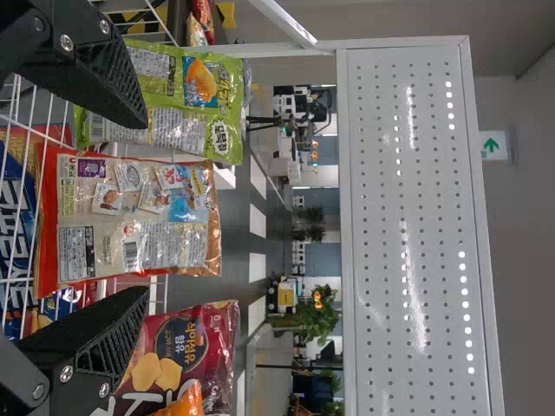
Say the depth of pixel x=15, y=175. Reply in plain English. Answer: I'd estimate 38.6 cm.
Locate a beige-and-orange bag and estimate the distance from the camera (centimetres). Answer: x=130, y=222, 40.9 cm
